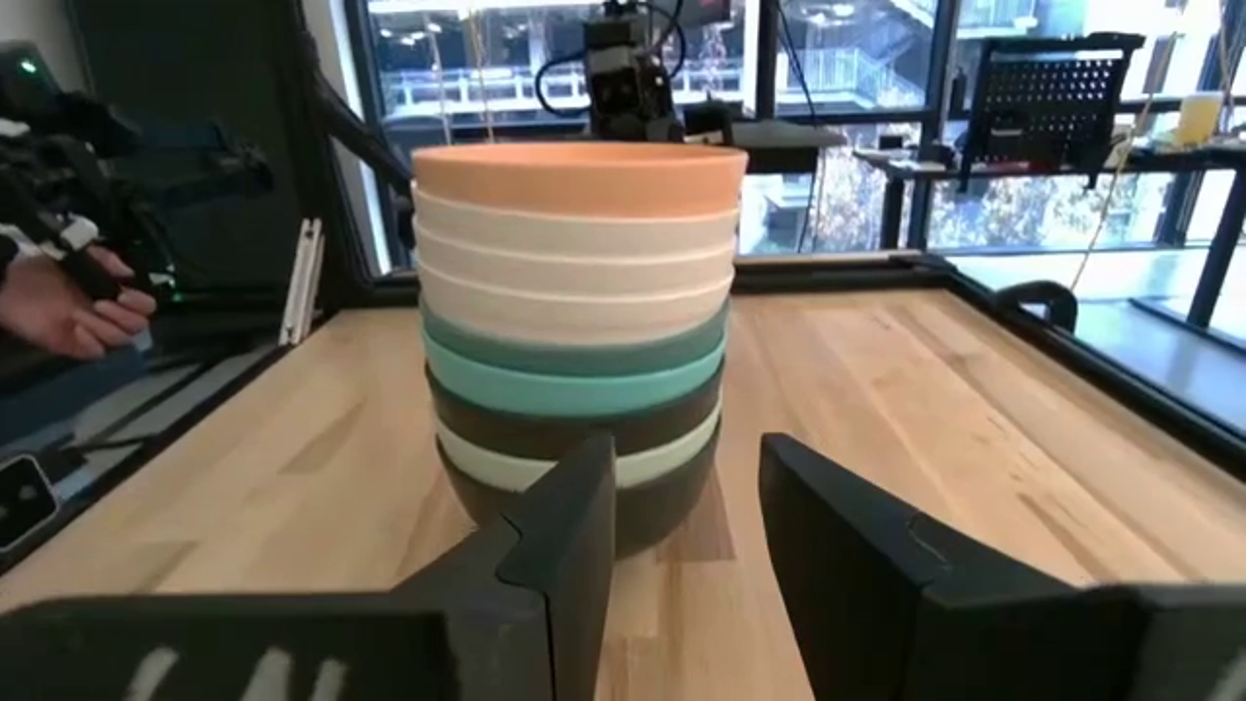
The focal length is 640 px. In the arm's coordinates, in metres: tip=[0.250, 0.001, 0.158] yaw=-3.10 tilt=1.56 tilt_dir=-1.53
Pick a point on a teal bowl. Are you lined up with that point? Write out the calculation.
Teal bowl: pixel (526, 392)
Where the gripper would land if lowered vertically: below the image
Gap right in the image ≈ -0.055 m
Gap up in the image ≈ 0.138 m
Image right, in the arm's axes = (cos(yaw), sin(yaw)) = (cos(-3.10), sin(-3.10)) = (-0.999, -0.042)
Image up, in the arm's axes = (-sin(yaw), cos(yaw)) = (0.042, -0.999)
Move = gap right × image right + gap up × image up = -0.055 × (-0.999, -0.042) + 0.138 × (0.042, -0.999) = (0.061, -0.136) m
Goal = tip + move = (0.250, 0.001) + (0.061, -0.136) = (0.311, -0.135) m
Distance to move = √(0.061² + (-0.136)²) = 0.149 m
Lined up (within 0.02 m)? 0.149 ≥ 0.02, so no
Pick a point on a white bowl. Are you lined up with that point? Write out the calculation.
White bowl: pixel (538, 234)
Where the gripper would land if lowered vertically: below the image
Gap right in the image ≈ -0.045 m
Gap up in the image ≈ 0.135 m
Image right, in the arm's axes = (cos(yaw), sin(yaw)) = (cos(-3.10), sin(-3.10)) = (-0.999, -0.042)
Image up, in the arm's axes = (-sin(yaw), cos(yaw)) = (0.042, -0.999)
Move = gap right × image right + gap up × image up = -0.045 × (-0.999, -0.042) + 0.135 × (0.042, -0.999) = (0.051, -0.133) m
Goal = tip + move = (0.250, 0.001) + (0.051, -0.133) = (0.301, -0.132) m
Distance to move = √(0.051² + (-0.133)²) = 0.142 m
Lined up (within 0.02 m)? 0.142 ≥ 0.02, so no
